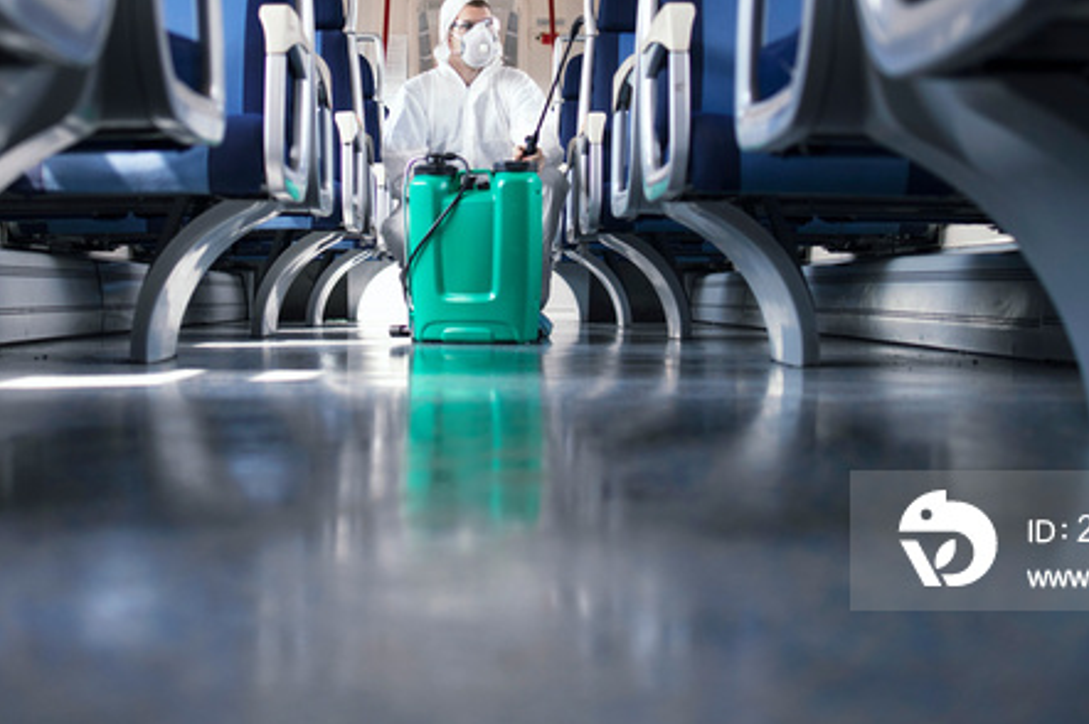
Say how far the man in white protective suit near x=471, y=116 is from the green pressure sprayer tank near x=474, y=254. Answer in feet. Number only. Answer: 4.2
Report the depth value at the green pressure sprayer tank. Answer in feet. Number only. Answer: 11.5
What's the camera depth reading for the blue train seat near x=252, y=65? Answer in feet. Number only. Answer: 8.4
